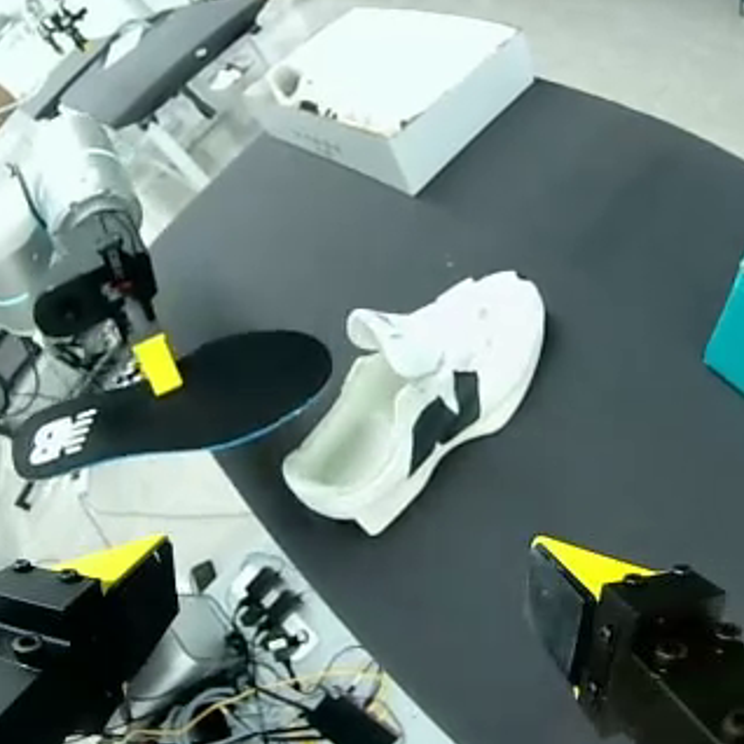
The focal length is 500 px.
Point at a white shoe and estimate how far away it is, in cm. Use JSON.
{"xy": [448, 370], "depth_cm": 40.2}
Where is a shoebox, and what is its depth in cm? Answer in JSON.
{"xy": [384, 94], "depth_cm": 57.9}
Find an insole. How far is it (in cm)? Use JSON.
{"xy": [253, 380], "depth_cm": 36.4}
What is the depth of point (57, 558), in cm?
168.1
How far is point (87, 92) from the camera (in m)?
1.70
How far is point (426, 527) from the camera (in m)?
0.44
